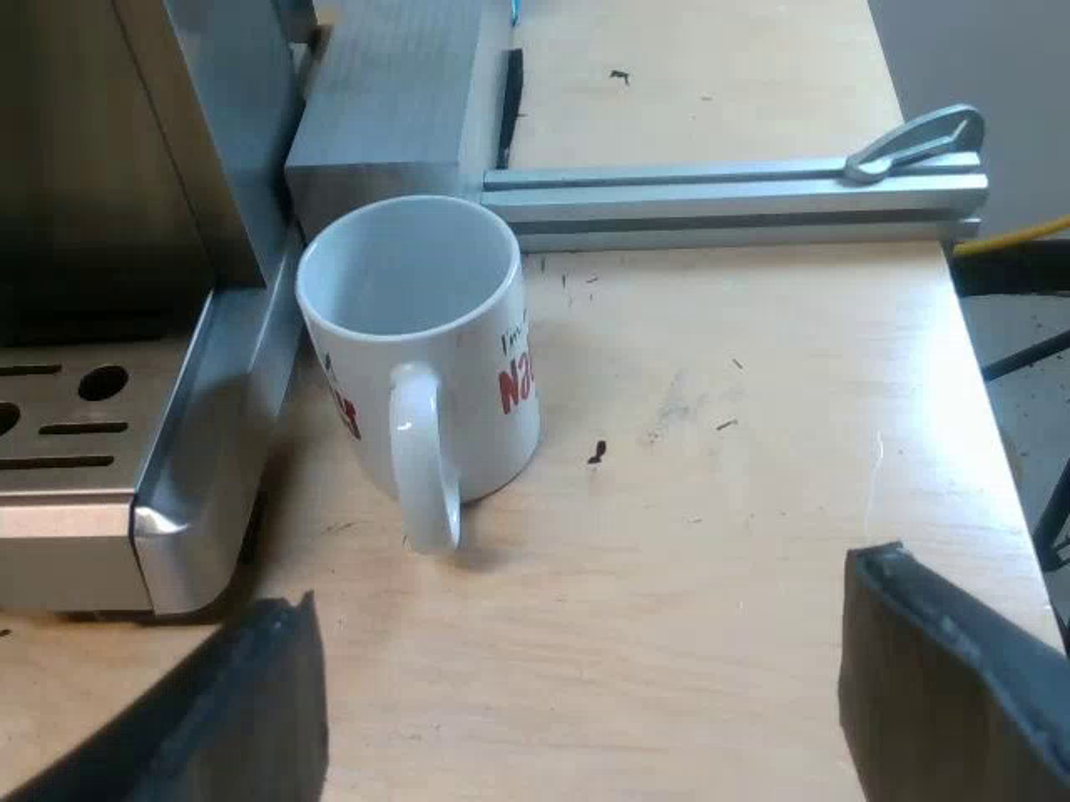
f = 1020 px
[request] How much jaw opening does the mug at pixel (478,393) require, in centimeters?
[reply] ~7.6cm
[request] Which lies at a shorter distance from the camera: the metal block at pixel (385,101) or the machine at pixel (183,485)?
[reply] the machine
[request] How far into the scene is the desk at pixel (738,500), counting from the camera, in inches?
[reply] ~16.0in
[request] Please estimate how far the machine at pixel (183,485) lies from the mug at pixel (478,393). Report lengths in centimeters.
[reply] ~10.9cm
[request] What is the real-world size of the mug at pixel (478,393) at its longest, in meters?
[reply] ~0.122m
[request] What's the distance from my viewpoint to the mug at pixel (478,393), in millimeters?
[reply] ~372mm
